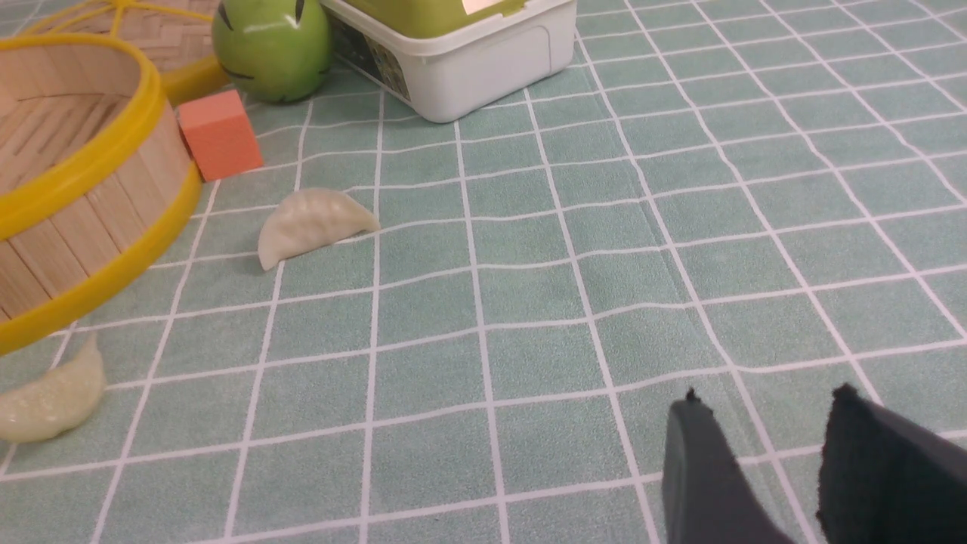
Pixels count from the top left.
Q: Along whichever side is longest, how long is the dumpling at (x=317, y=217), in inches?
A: 2.0 in.
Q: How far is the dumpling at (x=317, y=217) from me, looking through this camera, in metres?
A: 0.343 m.
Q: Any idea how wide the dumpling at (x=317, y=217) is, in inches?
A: 1.2 in.
